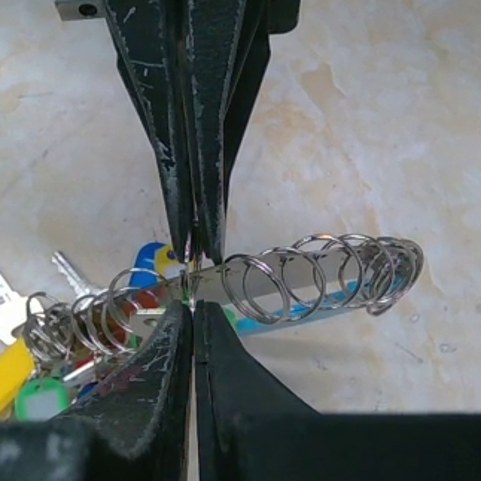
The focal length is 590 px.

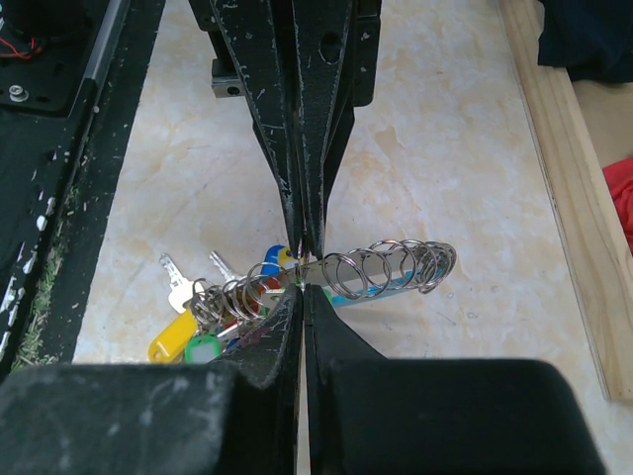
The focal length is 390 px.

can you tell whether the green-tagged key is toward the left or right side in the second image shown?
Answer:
Left
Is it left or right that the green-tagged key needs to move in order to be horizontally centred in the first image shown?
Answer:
Right
